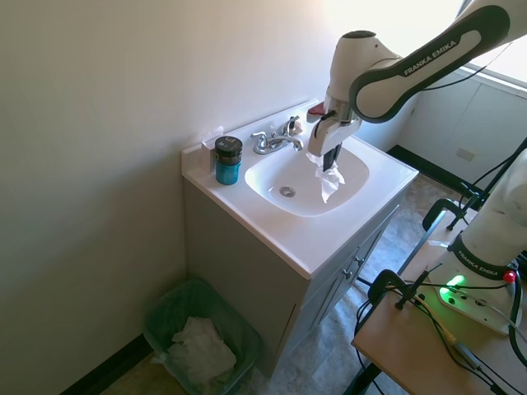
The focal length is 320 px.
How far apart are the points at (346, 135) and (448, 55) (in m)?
0.319
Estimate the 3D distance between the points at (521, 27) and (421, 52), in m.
0.137
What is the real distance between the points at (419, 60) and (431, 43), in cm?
2.9
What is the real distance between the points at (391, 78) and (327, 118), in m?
0.181
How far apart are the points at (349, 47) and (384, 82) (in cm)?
13.0
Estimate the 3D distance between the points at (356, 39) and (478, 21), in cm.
21.1
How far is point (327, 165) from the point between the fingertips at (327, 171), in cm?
2.8
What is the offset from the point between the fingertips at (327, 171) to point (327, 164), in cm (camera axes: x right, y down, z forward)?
-0.5, -1.5, -2.6
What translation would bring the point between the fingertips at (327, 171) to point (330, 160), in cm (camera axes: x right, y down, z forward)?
0.0, -2.4, -4.5
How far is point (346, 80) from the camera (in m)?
0.676
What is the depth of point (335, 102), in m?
0.715
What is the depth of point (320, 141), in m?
0.726
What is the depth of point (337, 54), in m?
0.667
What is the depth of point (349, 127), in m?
0.807
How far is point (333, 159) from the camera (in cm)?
84.5
